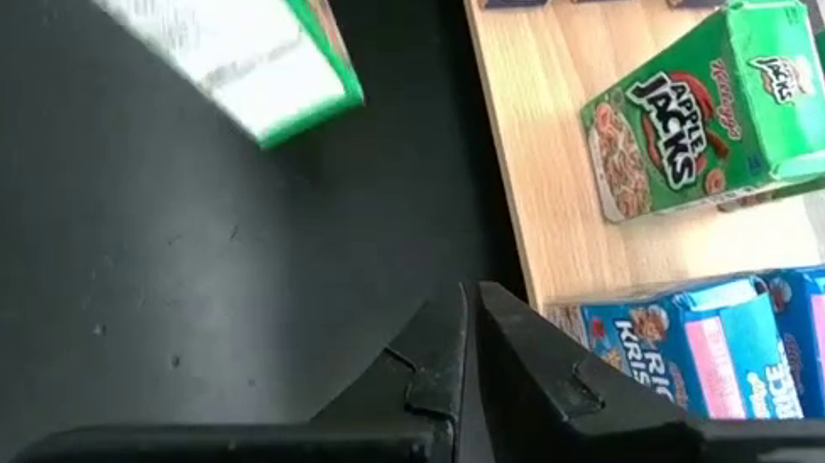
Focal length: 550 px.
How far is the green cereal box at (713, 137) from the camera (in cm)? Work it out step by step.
Actual span ≈ 7.6 cm
Edge pixels: (686, 36), (730, 200)
Span in the image = √((730 − 686)² + (200 − 36)²) = 170 px
Depth = focal length × actual span / span in the image = 550 × 7.6 / 170 = 24.6 cm
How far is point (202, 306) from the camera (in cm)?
31.7
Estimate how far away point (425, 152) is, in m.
0.36
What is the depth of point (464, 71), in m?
0.37
